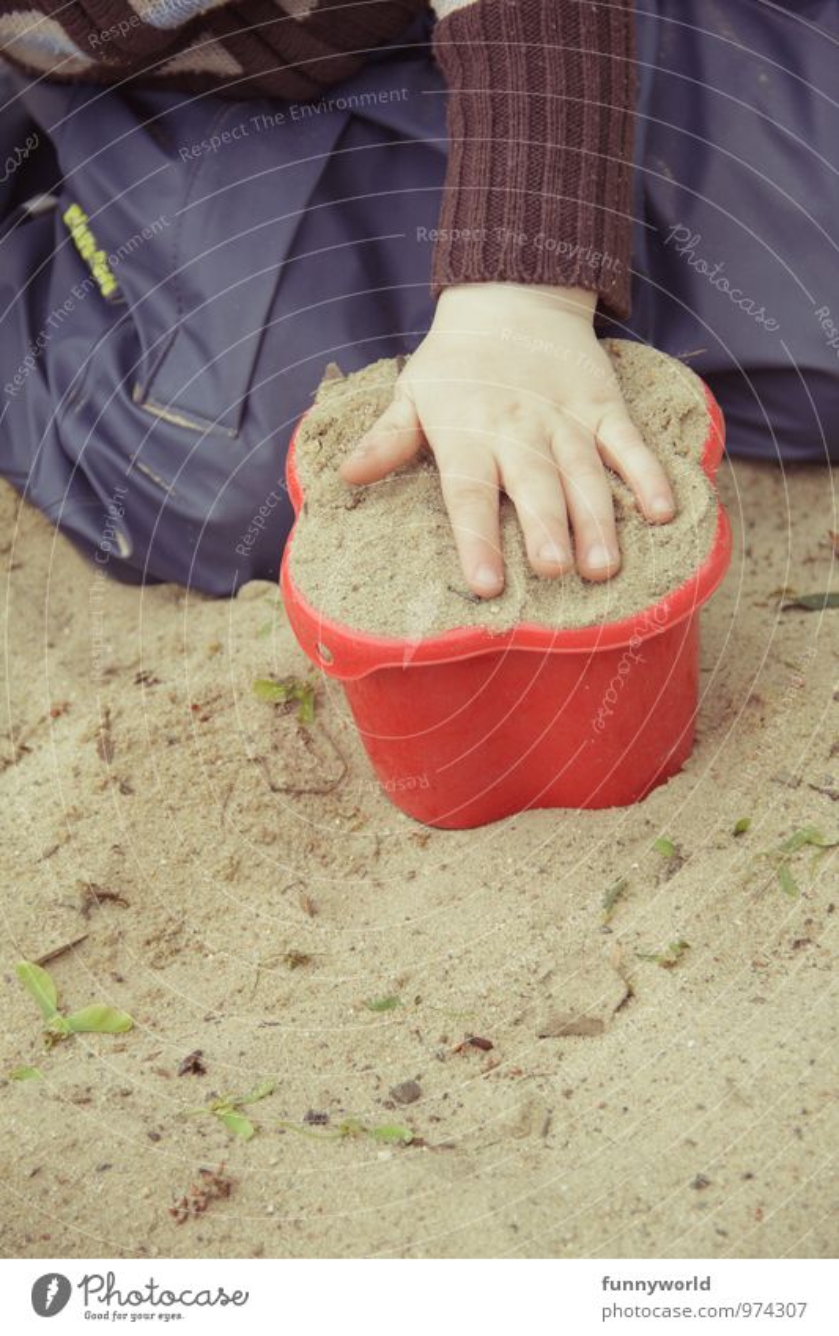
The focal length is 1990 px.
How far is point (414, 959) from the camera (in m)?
0.703
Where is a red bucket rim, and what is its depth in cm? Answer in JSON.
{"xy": [523, 634], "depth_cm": 67.2}
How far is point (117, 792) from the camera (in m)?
0.777
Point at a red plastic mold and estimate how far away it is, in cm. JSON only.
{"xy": [523, 696], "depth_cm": 70.5}
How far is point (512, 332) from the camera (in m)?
0.750
